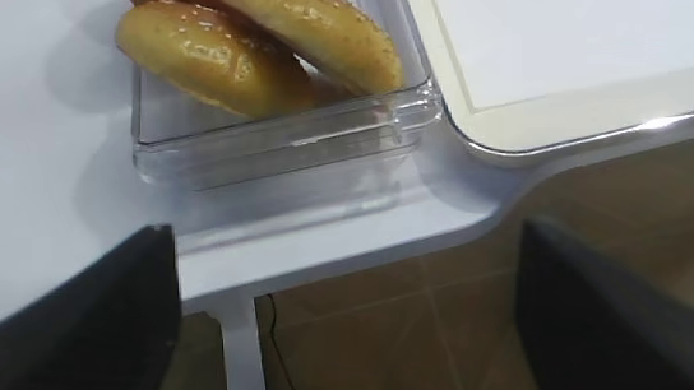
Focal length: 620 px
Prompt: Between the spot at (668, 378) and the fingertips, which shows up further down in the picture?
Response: the spot at (668, 378)

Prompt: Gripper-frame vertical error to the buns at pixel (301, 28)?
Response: up 0.023 m

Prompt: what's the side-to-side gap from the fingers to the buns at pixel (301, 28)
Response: left 0.015 m

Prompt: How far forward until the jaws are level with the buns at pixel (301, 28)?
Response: 0.150 m

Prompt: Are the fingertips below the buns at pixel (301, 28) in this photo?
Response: yes

